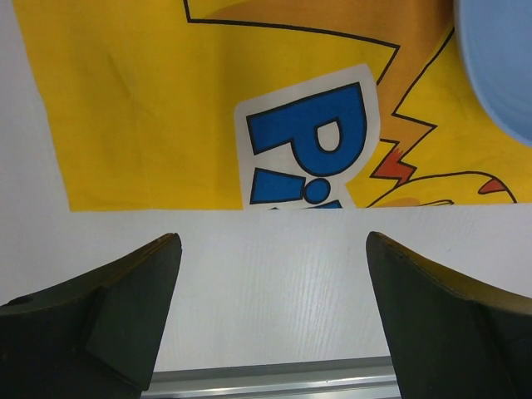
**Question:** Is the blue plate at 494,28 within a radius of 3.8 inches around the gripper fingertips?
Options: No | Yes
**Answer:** No

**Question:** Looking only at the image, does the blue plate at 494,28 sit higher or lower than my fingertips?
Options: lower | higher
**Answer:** higher

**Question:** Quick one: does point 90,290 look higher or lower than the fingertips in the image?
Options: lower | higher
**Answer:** lower

